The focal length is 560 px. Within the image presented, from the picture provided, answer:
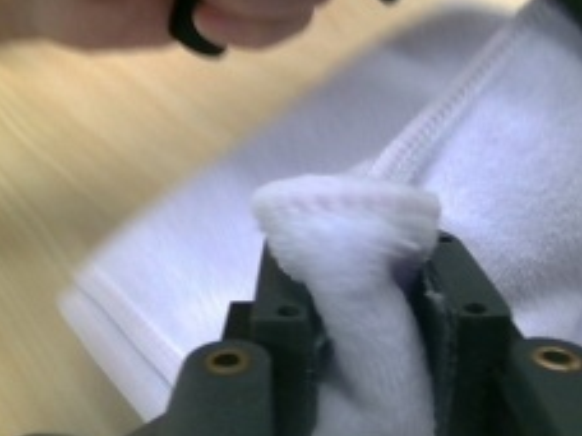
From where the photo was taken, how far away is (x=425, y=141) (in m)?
0.144

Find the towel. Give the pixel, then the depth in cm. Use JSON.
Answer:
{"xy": [348, 228], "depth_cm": 8.6}

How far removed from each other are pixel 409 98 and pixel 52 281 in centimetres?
17.2

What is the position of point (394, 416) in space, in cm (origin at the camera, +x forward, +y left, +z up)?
(7.9, -1.5, -2.9)

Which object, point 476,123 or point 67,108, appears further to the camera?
point 67,108

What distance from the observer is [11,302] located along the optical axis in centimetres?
22.0

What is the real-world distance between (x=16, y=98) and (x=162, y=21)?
18.6 cm

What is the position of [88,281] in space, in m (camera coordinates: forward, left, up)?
(0.218, 0.079, -0.025)

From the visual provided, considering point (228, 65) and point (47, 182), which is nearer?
point (47, 182)

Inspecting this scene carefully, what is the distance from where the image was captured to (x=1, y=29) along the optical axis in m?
0.174

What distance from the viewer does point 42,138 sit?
291 mm

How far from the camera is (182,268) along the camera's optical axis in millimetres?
213

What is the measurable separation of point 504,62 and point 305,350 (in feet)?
0.361

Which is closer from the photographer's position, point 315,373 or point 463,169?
point 315,373

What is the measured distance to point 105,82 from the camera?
1.032ft

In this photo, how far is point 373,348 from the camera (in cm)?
8.0

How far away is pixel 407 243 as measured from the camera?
88mm

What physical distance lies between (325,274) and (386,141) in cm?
16.3
